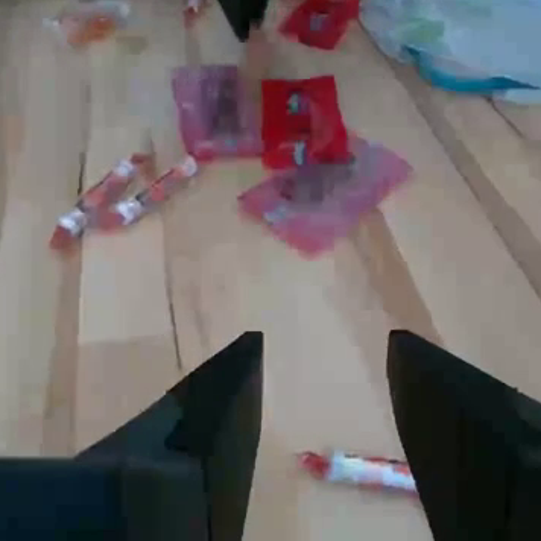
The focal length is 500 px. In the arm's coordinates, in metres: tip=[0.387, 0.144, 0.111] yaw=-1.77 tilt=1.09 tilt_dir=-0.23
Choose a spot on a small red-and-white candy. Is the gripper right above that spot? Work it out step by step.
Small red-and-white candy: at (354, 471)
Spot straight below the gripper: (295, 511)
Gap right in the picture ≈ 0.025 m
Gap up in the picture ≈ 0.014 m
Picture right, in the arm's axes = (cos(yaw), sin(yaw)) = (cos(-1.77), sin(-1.77)) = (-0.198, -0.980)
Picture up, in the arm's axes = (-sin(yaw), cos(yaw)) = (0.980, -0.198)
Move = gap right × picture right + gap up × picture up = 0.025 × (-0.198, -0.980) + 0.014 × (0.980, -0.198) = (0.009, -0.027) m
New position = tip + move = (0.387, 0.144) + (0.009, -0.027) = (0.396, 0.117) m
Distance to move = √(0.009² + (-0.027)²) = 0.028 m
Lined up (within 0.02 m)? 0.028 ≥ 0.02, so no
